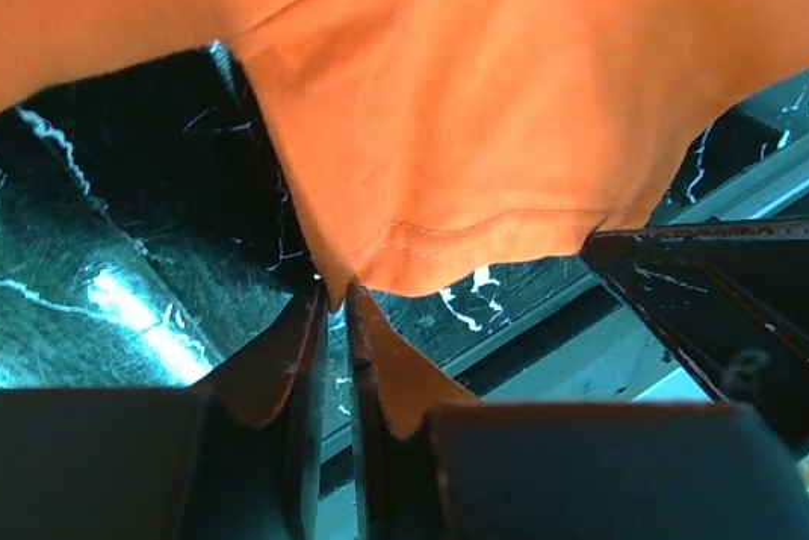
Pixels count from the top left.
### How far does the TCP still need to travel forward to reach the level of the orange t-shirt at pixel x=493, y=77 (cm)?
2.8 cm

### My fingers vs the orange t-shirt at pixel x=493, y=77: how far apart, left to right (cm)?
3.5 cm right

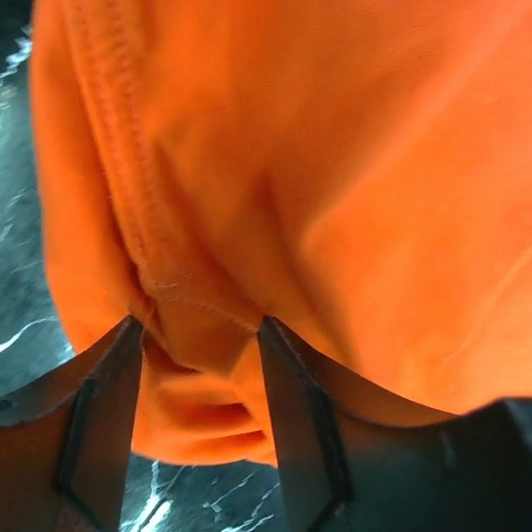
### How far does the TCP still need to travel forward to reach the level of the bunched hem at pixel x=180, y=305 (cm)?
0.6 cm

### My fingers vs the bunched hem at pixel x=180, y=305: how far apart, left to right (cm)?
0.7 cm left

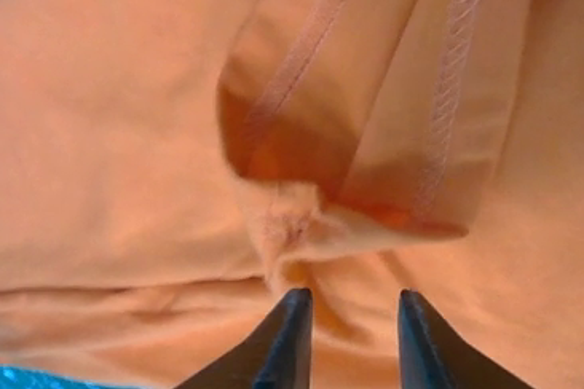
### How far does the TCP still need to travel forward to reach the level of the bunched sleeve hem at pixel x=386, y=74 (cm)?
4.0 cm

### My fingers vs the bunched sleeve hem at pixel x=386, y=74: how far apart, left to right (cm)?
0.8 cm right

